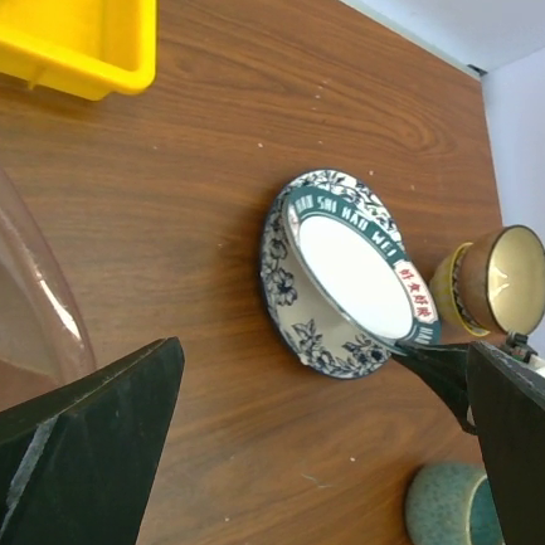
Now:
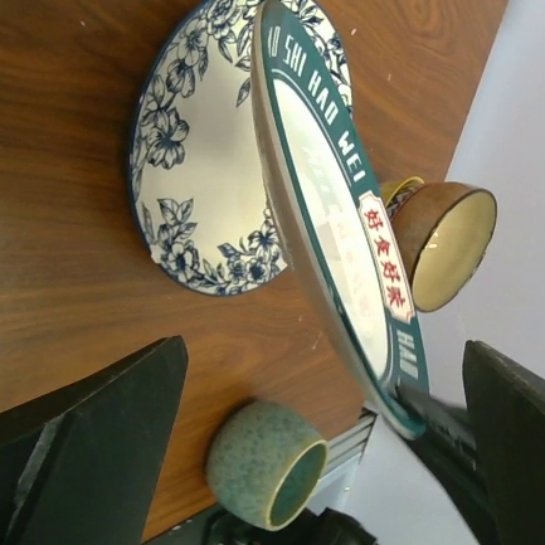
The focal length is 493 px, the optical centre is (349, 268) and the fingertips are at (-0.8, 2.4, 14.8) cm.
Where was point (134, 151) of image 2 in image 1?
[268, 299]
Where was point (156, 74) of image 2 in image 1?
[263, 252]
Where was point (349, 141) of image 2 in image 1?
[380, 236]
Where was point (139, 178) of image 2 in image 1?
[276, 314]
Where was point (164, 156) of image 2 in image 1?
[285, 298]
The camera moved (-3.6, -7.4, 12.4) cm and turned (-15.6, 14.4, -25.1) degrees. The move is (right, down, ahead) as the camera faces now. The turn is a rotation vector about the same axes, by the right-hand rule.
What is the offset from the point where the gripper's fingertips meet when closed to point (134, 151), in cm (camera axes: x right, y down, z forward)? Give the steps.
Same point in image 1: (268, 299)
Lens distortion: small
Without the rotation = (268, 299) rotated by (15.6, -14.4, 25.1) degrees = (156, 93)
Parallax in y = 93 - 151 = -58 px
Pixels from centre = 93 - 268 = -175 px
Depth = (focal length * move down - pixels from centre * move ahead) / parallax = (493 * (-7.4) - (-175) * 12.4) / (-58) = (-3648.2 - (-2170)) / (-58) = -1478.2 / (-58) = 25.5 cm
Right of the camera = (x - centre x) * depth / focal length = (134 - 349) * 25.5 / 493 = -11.1 cm
Down from the camera = (y - centre y) * depth / focal length = (151 - 268) * 25.5 / 493 = -6.1 cm
From the fingertips = (right, down, depth) - fingertips = (-11.1, -6.1, 25.5) - (-0.8, 2.4, 14.8) = (-10.3, -8.5, 10.7) cm
Between the fingers? no
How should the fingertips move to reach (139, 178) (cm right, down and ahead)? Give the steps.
Same point in image 1: (276, 314)
Lens distortion: small
Without the rotation = (276, 314) rotated by (15.6, -14.4, 25.1) degrees = (158, 113)
Parallax in y = 113 - 178 = -65 px
Pixels from centre = 113 - 268 = -155 px
Depth = (focal length * move down - pixels from centre * move ahead) / parallax = (493 * (-7.4) - (-155) * 12.4) / (-65) = (-3648.2 - (-1922)) / (-65) = -1726.2 / (-65) = 26.6 cm
Right of the camera = (x - centre x) * depth / focal length = (139 - 349) * 26.6 / 493 = -11.3 cm
Down from the camera = (y - centre y) * depth / focal length = (178 - 268) * 26.6 / 493 = -4.9 cm
From the fingertips = (right, down, depth) - fingertips = (-11.3, -4.9, 26.6) - (-0.8, 2.4, 14.8) = (-10.5, -7.3, 11.8) cm
Between the fingers? no
